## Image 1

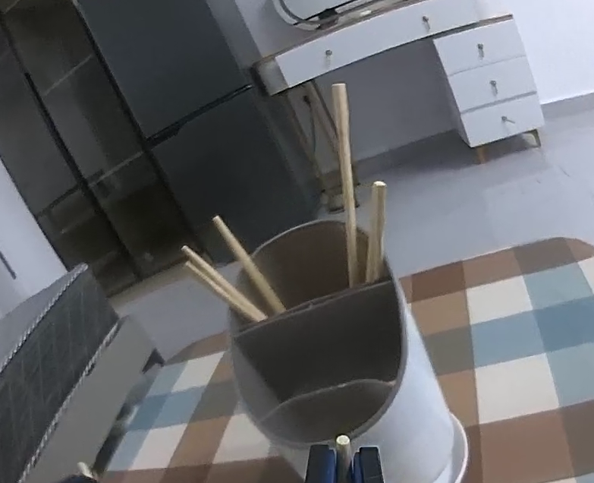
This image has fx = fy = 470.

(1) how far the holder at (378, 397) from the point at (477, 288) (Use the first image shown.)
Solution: about 28 cm
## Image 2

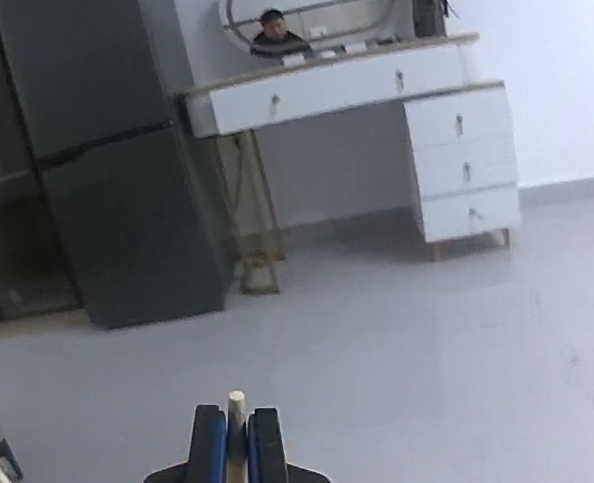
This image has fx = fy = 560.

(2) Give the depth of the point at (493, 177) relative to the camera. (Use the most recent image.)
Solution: about 170 cm
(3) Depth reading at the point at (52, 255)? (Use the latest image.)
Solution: about 185 cm
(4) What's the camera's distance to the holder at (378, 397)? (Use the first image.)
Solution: about 23 cm
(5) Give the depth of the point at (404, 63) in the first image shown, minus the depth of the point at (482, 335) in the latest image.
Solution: 69 cm
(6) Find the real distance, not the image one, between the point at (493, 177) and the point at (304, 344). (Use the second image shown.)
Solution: about 80 cm
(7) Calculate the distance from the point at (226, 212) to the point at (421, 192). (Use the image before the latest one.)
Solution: about 78 cm
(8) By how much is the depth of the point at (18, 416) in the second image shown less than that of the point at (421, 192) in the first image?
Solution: 38 cm
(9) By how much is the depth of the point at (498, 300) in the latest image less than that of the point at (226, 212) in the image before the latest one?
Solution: 38 cm
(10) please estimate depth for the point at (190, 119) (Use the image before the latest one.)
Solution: about 176 cm
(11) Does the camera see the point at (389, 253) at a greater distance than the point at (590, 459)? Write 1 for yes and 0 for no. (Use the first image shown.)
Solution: 1
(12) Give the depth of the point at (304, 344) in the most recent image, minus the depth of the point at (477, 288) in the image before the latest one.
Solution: 106 cm
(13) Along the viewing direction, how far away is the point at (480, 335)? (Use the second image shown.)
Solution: about 138 cm
